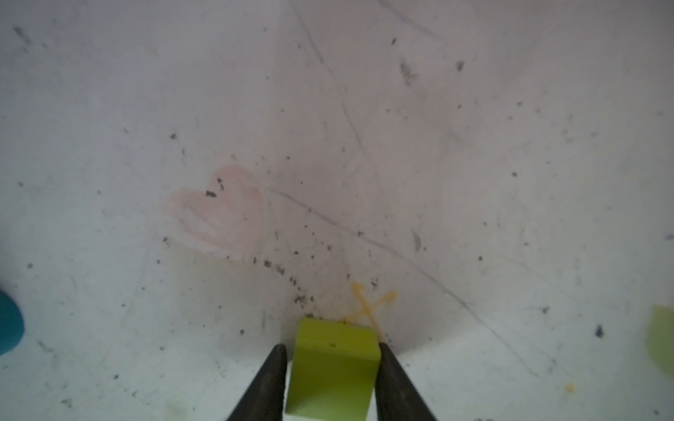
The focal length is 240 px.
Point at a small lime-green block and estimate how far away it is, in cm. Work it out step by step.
Pixel: (338, 354)
Edges: (292, 365), (375, 378)
Size in pixels = √((375 - 292)² + (378 - 365)²) = 84 px
Real size ≈ 2.9 cm
Depth = focal length × real size / size in pixels = 240 × 2.9 / 84 = 8.3 cm
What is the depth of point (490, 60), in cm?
7.7
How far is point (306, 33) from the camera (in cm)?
7.5
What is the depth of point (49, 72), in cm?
7.7
